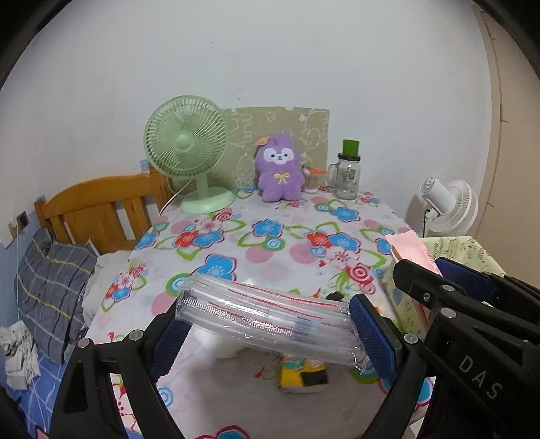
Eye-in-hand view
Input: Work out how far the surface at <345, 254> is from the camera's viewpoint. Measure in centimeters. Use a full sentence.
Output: The surface at <345, 254> appears at a camera distance of 39.2 centimeters.
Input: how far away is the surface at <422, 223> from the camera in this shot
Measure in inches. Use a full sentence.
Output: From the viewpoint of this photo, the surface at <422, 223> is 33.9 inches away.
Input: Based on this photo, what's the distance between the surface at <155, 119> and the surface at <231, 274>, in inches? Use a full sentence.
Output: The segment joining the surface at <155, 119> and the surface at <231, 274> has a length of 15.7 inches.
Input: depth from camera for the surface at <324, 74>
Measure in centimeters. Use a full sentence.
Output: The z-distance from the camera to the surface at <324, 74> is 52.4 centimeters.
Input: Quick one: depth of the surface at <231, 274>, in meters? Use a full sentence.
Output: Measured from the camera, the surface at <231, 274> is 0.353 meters away.
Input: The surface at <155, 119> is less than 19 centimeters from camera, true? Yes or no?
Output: no
